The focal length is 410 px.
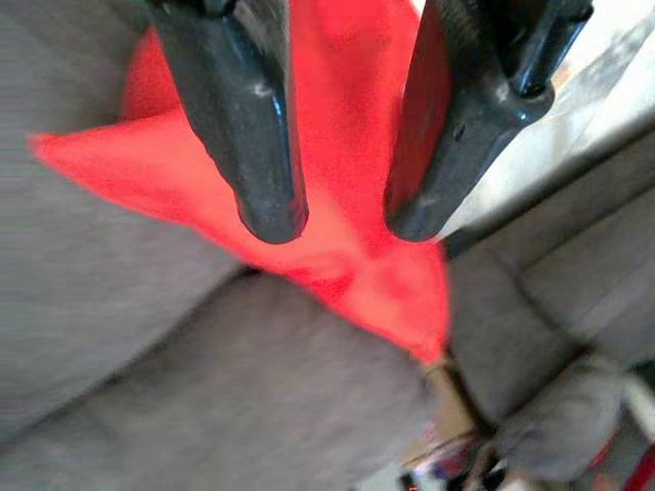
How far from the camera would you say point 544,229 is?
96.1cm

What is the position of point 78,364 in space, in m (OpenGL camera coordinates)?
(-0.221, -0.105, -0.355)

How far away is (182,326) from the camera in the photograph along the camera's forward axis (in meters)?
0.365

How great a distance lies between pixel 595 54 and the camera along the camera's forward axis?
33.22 inches

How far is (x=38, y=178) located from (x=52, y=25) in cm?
9.7

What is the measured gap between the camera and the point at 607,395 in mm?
802

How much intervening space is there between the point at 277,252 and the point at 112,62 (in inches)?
6.94

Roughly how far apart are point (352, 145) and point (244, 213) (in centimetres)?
21.6

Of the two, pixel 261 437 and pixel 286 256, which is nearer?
pixel 286 256

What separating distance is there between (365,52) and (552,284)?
717mm

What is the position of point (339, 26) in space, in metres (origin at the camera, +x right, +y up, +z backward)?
(0.008, 0.214, -0.397)

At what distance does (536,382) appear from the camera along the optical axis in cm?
84.5

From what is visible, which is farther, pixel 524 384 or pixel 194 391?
pixel 524 384

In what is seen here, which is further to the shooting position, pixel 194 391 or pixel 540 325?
pixel 540 325

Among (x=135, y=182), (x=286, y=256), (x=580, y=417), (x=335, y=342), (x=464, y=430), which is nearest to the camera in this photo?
(x=135, y=182)

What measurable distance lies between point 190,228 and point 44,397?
0.735 ft

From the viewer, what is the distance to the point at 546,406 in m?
0.808

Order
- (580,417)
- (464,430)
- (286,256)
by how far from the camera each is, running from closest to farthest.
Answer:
(286,256) < (580,417) < (464,430)

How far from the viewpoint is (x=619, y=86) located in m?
0.928

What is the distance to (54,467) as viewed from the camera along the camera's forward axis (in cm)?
39.4

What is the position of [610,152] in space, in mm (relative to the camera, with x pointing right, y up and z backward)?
(738, 242, -1070)

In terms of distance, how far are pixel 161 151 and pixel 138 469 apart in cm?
30.4

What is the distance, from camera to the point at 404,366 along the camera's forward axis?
1.275 feet
